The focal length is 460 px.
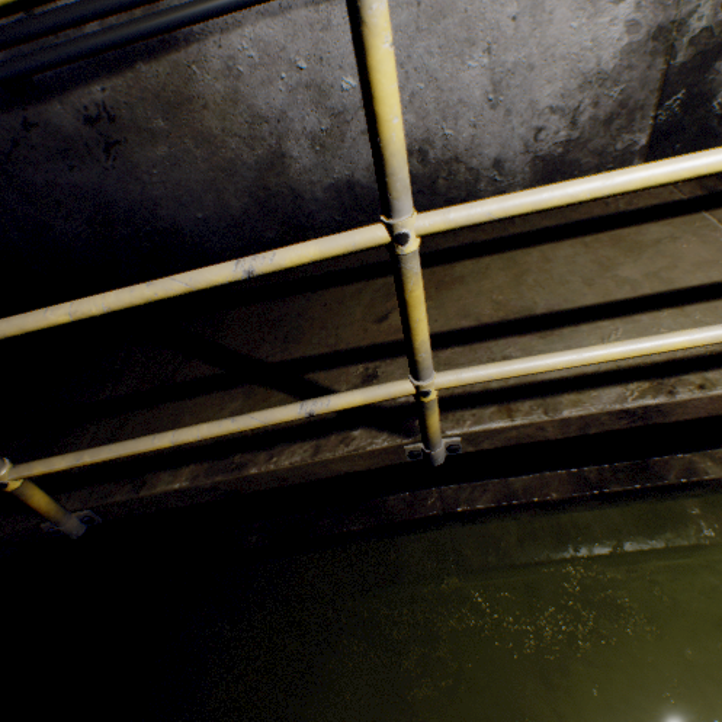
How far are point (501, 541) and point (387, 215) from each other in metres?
1.64

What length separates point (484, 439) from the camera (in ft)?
4.79

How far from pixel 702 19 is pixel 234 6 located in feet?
6.03

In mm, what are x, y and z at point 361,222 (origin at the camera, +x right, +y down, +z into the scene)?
(-6, -721, 2427)

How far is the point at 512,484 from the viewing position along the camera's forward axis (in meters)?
2.03

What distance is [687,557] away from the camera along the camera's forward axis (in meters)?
1.97

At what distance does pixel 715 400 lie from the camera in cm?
139

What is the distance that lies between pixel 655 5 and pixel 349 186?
138cm

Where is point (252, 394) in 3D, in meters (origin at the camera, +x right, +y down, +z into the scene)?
(-0.41, 0.12, 1.71)

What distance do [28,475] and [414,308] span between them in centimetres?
119

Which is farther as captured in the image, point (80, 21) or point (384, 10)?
point (80, 21)

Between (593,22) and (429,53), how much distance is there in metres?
0.65

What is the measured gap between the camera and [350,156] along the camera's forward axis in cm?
219

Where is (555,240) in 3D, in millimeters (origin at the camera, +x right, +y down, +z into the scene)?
(823, -514, 2024)

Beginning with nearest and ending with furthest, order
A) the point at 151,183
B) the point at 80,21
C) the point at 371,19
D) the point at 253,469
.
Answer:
the point at 371,19 → the point at 253,469 → the point at 80,21 → the point at 151,183

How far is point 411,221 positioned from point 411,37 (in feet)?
4.70

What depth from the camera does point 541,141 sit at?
87.1 inches

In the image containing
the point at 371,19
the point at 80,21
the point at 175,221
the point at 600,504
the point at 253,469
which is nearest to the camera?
the point at 371,19

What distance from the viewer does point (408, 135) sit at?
2.15m

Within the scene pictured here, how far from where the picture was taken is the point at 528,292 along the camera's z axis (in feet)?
5.97

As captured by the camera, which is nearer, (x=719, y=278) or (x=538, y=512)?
(x=719, y=278)

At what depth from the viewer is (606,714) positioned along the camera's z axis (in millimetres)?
1680

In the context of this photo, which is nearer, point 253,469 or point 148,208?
point 253,469
